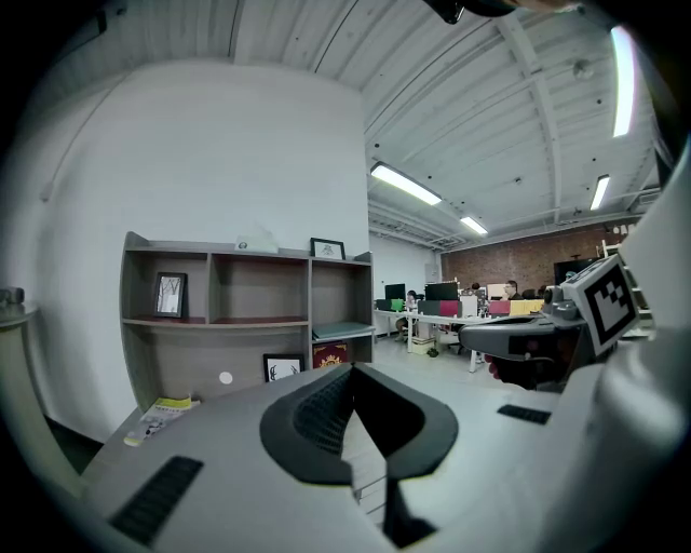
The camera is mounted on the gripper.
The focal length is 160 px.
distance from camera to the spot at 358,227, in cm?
I'd say 79.0 centimeters.
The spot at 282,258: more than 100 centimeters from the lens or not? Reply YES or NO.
NO
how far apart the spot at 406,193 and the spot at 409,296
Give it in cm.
204.4 centimeters
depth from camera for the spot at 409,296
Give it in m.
Maybe 3.366 meters.
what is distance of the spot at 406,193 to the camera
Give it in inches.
Maybe 100.4 inches.
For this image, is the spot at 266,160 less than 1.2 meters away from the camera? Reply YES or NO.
YES
